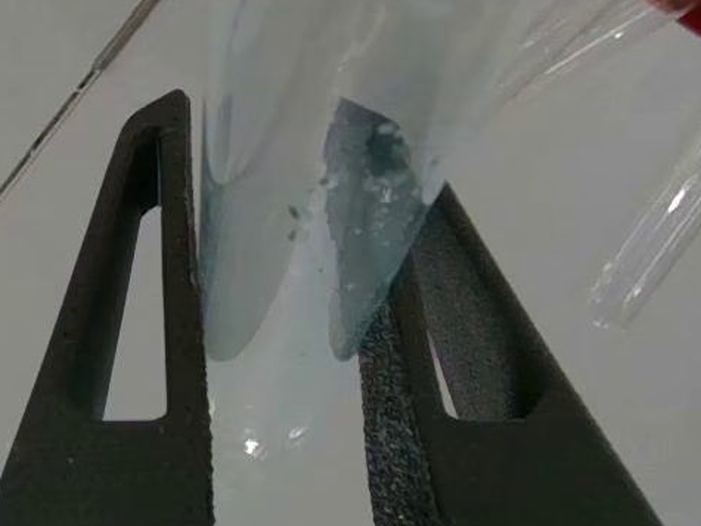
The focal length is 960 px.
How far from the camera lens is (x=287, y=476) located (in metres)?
0.40

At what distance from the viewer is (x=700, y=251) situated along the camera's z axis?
43.2cm

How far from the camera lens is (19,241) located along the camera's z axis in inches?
13.12

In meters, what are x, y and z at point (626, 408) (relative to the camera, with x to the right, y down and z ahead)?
(0.114, 0.060, 0.441)

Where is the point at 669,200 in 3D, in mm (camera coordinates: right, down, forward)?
(129, -27, 420)

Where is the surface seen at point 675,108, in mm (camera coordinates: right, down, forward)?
(129, -64, 409)

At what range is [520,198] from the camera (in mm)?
397

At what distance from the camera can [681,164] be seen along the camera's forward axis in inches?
16.41

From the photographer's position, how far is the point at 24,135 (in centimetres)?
32.2

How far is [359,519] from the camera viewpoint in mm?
415

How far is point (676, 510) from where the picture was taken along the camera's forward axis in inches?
18.19

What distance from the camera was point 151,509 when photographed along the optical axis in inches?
2.96
